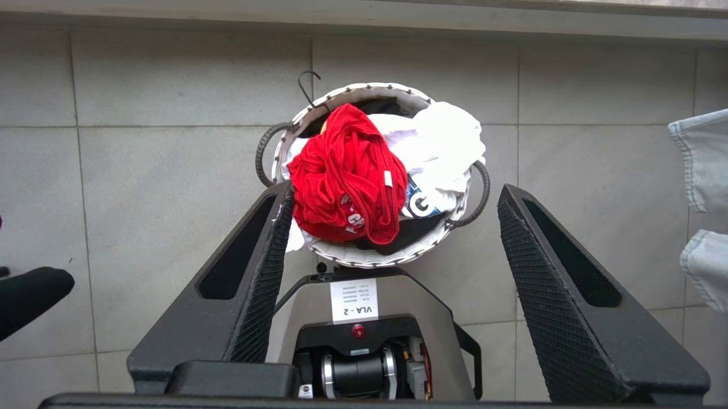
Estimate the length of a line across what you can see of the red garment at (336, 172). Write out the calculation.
Real size ≈ 21.4 cm
Edge pixels: (290, 169), (406, 177)
Size in the image = √((406 - 290)² + (177 - 169)²) = 116 px
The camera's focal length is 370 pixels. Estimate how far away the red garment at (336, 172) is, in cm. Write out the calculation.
Depth = focal length · real size / size in the image = 370 · 21.4 / 116 = 68.3 cm
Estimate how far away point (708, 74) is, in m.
1.210
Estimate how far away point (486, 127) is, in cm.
112.6
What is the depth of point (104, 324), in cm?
103.5
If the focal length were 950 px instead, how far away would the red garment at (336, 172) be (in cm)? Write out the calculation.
Depth = focal length · real size / size in the image = 950 · 21.4 / 116 = 175.3 cm
